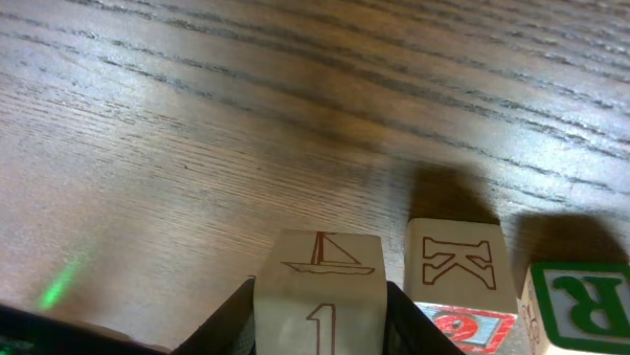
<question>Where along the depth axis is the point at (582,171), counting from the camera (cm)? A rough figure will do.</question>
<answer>Approximately 9 cm.</answer>
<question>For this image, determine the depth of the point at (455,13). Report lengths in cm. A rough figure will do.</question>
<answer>Maybe 7 cm.</answer>
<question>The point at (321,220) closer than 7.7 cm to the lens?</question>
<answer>No</answer>
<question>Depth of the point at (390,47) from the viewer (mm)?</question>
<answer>Depth: 77 mm.</answer>
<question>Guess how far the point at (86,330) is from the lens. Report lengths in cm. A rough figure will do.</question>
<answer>Approximately 33 cm.</answer>
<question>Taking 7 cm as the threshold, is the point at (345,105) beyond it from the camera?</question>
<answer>Yes</answer>
